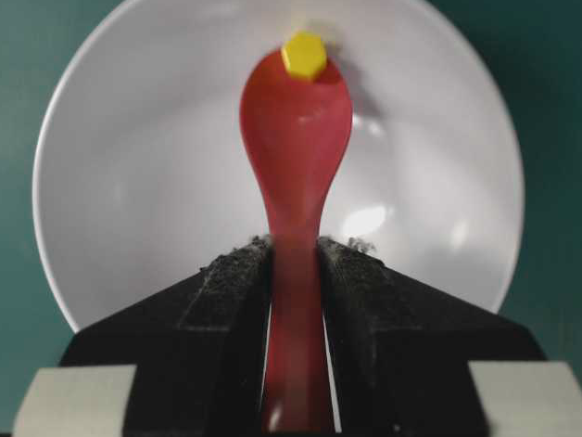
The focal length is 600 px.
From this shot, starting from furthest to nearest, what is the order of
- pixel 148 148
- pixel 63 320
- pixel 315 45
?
1. pixel 63 320
2. pixel 148 148
3. pixel 315 45

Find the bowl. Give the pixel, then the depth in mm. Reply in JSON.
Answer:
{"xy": [134, 191], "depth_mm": 234}

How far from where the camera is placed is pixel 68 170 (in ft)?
0.690

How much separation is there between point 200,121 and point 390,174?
0.256 ft

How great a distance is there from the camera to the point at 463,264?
0.202m

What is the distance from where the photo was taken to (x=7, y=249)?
0.284m

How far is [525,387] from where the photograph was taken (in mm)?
75

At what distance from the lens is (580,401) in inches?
2.85

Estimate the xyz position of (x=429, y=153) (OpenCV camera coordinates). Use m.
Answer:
(0.051, -0.024, 0.222)

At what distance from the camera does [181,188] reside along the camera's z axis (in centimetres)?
24.5

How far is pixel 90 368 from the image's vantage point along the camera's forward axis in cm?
7.9

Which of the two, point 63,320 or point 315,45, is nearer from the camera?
point 315,45

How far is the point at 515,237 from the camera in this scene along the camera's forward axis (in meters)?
0.184

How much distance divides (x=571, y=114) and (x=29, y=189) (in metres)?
0.238

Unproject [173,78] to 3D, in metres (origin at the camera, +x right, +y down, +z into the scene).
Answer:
(-0.043, -0.051, 0.220)

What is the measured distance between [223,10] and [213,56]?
2.0cm

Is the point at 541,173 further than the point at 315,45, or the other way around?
the point at 541,173

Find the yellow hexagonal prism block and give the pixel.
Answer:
(304,55)

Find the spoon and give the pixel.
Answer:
(295, 122)

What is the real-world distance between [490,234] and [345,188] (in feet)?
0.219
